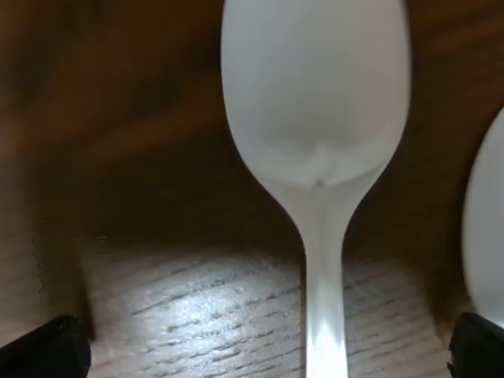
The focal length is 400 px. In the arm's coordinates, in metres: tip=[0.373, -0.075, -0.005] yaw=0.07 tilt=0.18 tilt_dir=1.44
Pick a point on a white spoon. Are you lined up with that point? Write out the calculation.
White spoon: at (316, 71)
Where the gripper would land: (259, 331)
Offset right in the picture ≈ 0.011 m
Offset up in the picture ≈ 0.062 m
Picture right, in the arm's axes = (cos(yaw), sin(yaw)) = (cos(0.07), sin(0.07)) = (0.998, 0.070)
Picture up, in the arm's axes = (-sin(yaw), cos(yaw)) = (-0.070, 0.998)
Move = offset right · picture right + offset up · picture up = 0.011 · (0.998, 0.070) + 0.062 · (-0.070, 0.998) = (0.007, 0.063) m
Target = tip + move = (0.373, -0.075) + (0.007, 0.063) = (0.380, -0.012) m
Distance to move = √(0.007² + 0.063²) = 0.063 m
Lined up (within 0.02 m)? 0.063 ≥ 0.02, so no
